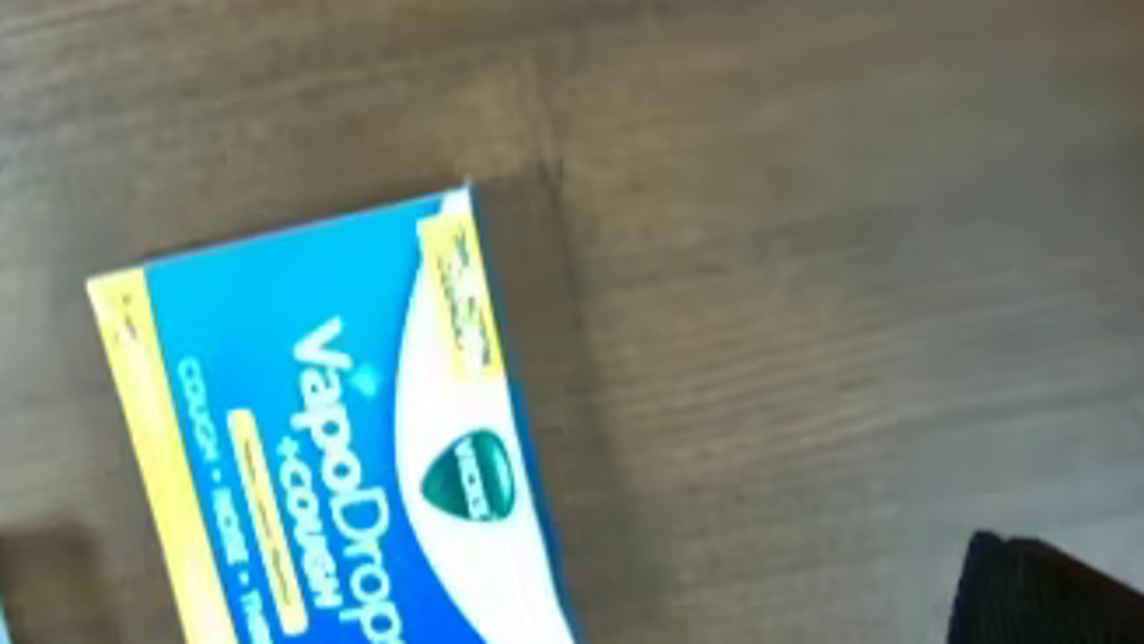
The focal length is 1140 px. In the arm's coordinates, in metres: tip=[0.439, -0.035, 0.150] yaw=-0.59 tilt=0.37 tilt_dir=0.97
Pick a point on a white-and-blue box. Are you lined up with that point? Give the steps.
White-and-blue box: at (306, 358)
Going straight down, the gripper lands at: (441, 305)
Error right in the picture ≈ -0.026 m
Error up in the picture ≈ -0.011 m
Picture right, in the arm's axes = (cos(yaw), sin(yaw)) = (cos(-0.59), sin(-0.59)) = (0.831, -0.556)
Picture up, in the arm's axes = (-sin(yaw), cos(yaw)) = (0.556, 0.831)
Move = error right × picture right + error up × picture up = -0.026 × (0.831, -0.556) + (-0.011) × (0.556, 0.831) = (-0.028, 0.005) m
Goal = tip + move = (0.439, -0.035) + (-0.028, 0.005) = (0.411, -0.030) m
Length of the move = √((-0.028)² + 0.005²) = 0.028 m
Lined up (within 0.02 m)? 0.028 ≥ 0.02, so no
